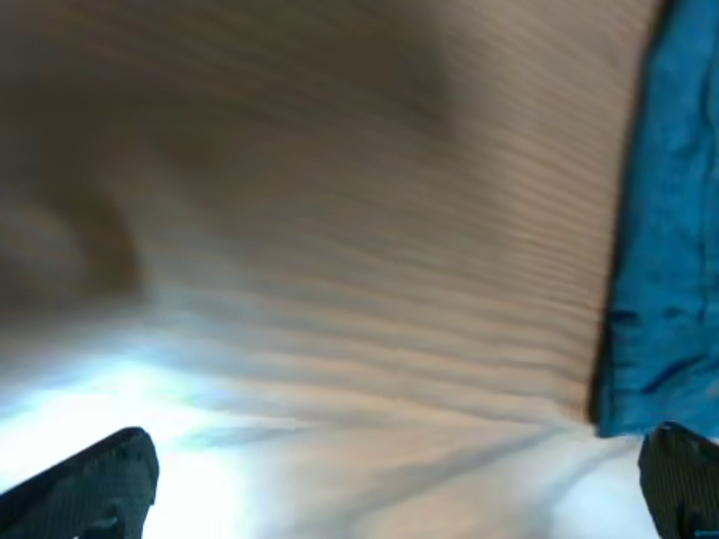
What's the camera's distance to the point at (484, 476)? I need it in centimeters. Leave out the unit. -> 19.4
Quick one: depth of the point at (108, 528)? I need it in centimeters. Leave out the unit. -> 8.6
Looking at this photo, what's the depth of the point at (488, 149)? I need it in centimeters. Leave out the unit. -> 16.7
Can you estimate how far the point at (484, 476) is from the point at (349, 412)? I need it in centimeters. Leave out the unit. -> 6.9
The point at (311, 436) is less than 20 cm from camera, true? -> Yep.
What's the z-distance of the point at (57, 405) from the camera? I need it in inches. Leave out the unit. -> 5.0
